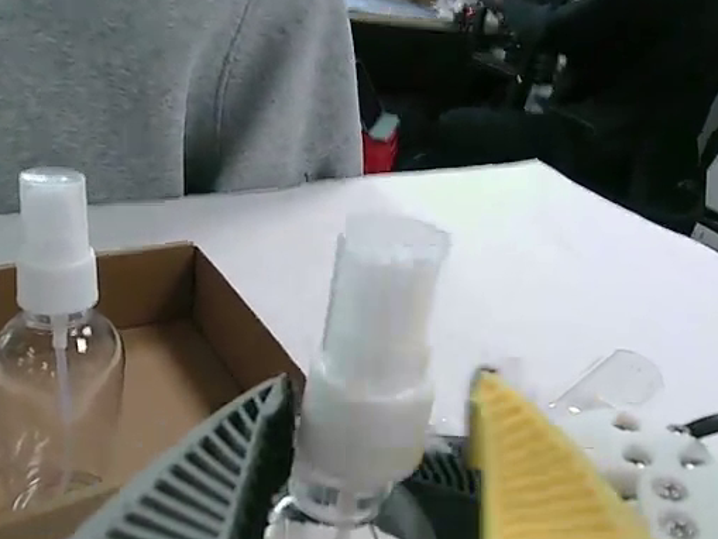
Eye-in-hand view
camera range to point column 564, row 263 (centimetres): 56.3
point column 329, row 495 to point column 320, row 41 dist (centimetres): 48.6
point-to-point distance point column 507, row 0–point column 564, row 263 (centimetres): 154.6
lens-to-point column 320, row 41 distance (centimetres): 54.0
camera-to-point column 507, row 0 distance (centimetres): 187.4
distance from camera to point column 174, row 490 (centimetres): 8.7
sensor-to-point column 316, row 45 distance (centimetres): 53.8
point column 329, row 495 distance from lens (centimetres): 11.5
